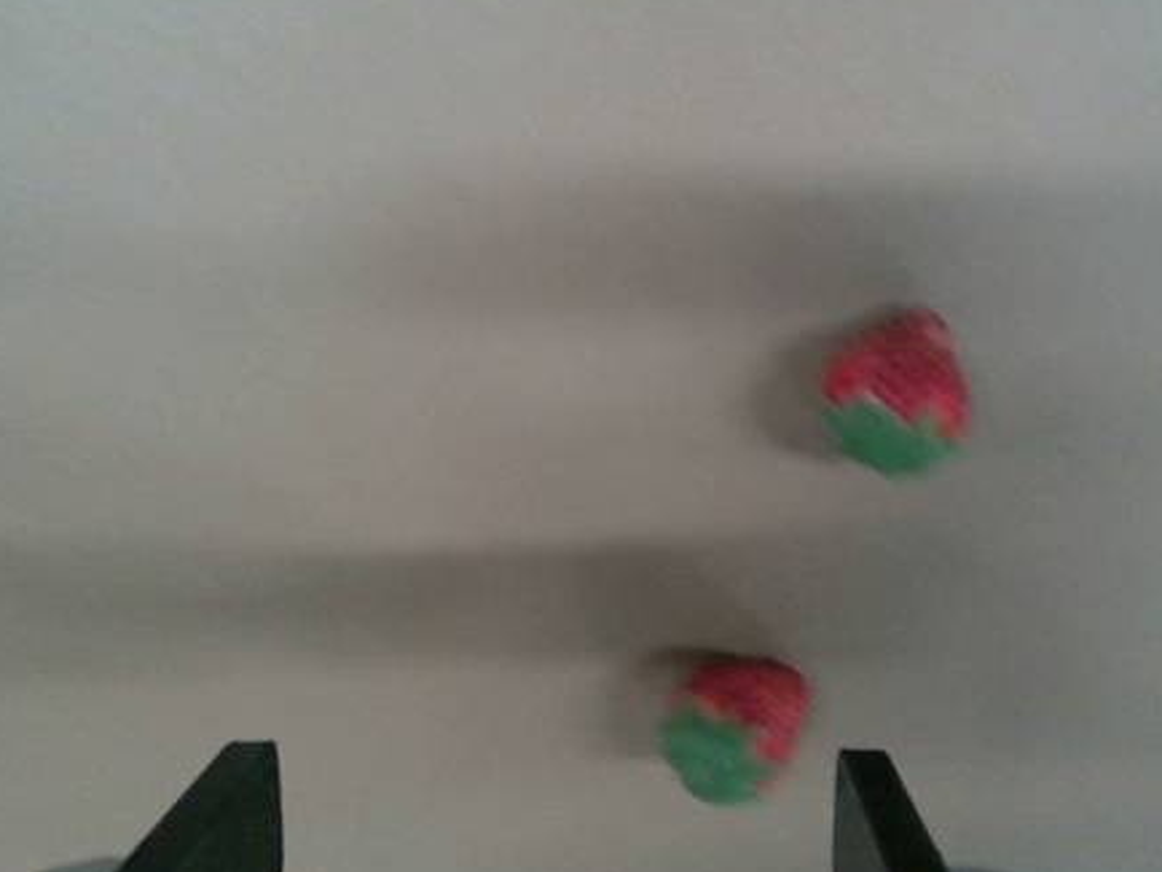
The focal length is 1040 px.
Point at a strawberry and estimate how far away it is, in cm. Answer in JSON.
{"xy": [892, 382], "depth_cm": 21.6}
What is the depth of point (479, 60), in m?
0.212
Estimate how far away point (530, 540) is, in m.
0.245
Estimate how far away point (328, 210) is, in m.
0.218
